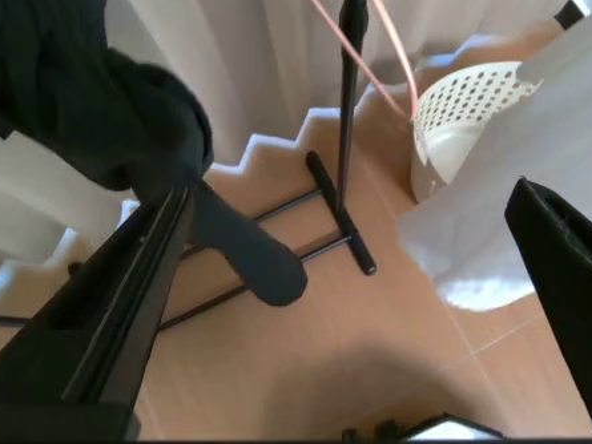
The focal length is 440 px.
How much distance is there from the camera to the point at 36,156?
3.022 ft

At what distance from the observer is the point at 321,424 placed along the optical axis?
111.0cm

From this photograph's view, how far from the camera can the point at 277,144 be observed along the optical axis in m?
1.368

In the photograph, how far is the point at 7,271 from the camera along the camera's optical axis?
1317 mm

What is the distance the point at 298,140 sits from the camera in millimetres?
1381

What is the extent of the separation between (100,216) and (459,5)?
1.144m

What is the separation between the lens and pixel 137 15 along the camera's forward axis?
2.326 feet

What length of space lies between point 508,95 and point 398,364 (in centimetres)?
78.3

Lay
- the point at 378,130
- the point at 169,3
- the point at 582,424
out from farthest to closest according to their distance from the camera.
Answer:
the point at 378,130 > the point at 582,424 > the point at 169,3

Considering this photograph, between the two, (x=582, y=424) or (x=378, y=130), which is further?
(x=378, y=130)

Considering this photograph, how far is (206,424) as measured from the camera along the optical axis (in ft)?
3.734

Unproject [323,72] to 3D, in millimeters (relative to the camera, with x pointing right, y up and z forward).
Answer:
(78, 409, 1179)

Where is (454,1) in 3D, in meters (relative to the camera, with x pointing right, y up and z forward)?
(0.420, 0.584, 1.120)

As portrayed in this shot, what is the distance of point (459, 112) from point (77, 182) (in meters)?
1.031

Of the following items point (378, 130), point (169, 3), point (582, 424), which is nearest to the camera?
point (169, 3)

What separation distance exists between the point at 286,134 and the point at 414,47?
0.455 meters

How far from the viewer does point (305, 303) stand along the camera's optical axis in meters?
1.214

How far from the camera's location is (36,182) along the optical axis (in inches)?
38.12

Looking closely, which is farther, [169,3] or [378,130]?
[378,130]

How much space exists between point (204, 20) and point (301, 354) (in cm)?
83.7

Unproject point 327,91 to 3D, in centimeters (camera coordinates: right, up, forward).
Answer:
(9.5, 38.4, 126.4)

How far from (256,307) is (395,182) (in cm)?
55.4
